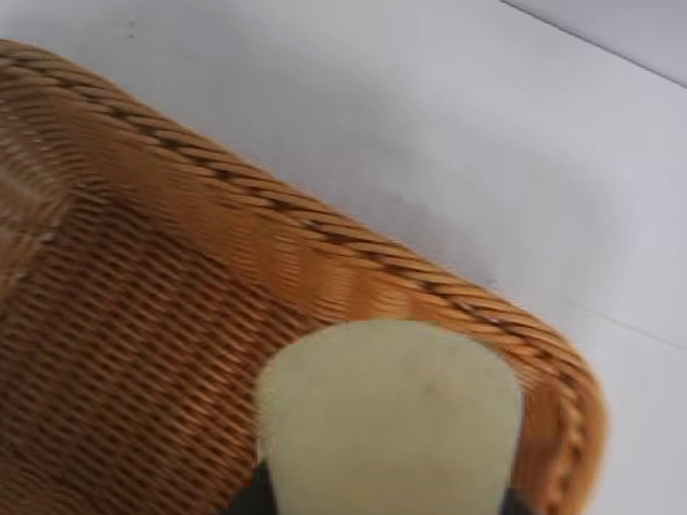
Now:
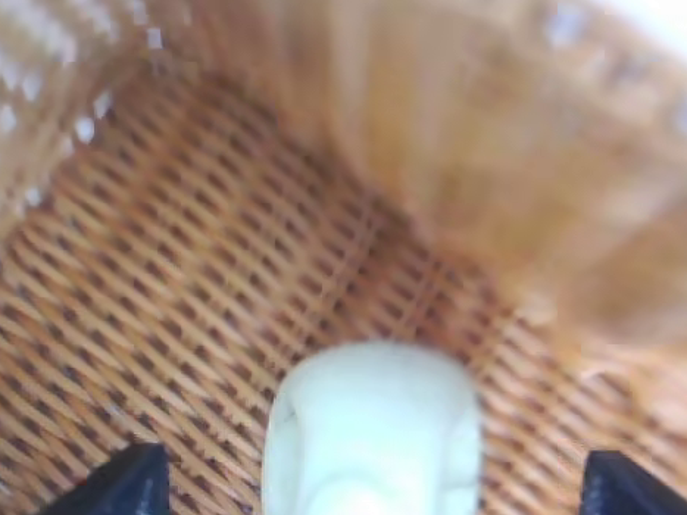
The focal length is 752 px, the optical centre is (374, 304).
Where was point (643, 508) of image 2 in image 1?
on the gripper
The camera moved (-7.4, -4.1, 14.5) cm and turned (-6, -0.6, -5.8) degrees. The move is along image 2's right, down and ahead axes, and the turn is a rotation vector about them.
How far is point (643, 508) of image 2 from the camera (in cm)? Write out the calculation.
Same point in image 1: it moves with the camera, so can't triangulate
Depth by eye: about 9.8 cm
